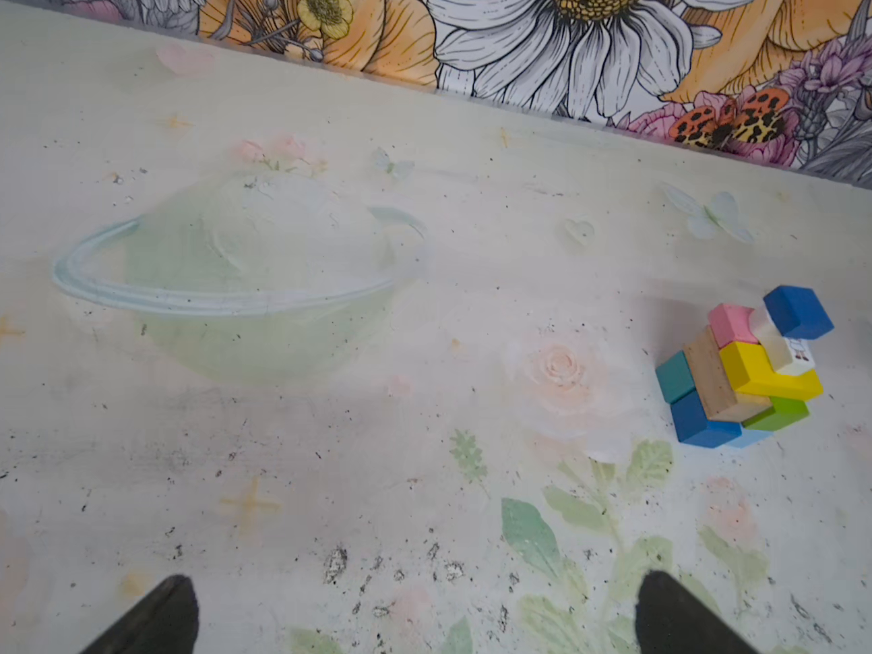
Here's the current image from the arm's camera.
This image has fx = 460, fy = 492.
Which one is farther, camera-wise: the yellow brick @ (x=748, y=368) or the teal cube @ (x=672, y=373)?
A) the yellow brick B) the teal cube
B
Planning a pinch grasp on the top dark blue cube @ (x=802, y=320): how wide is it?
A) 5.6 cm B) 3.3 cm C) 9.4 cm D) 2.0 cm
B
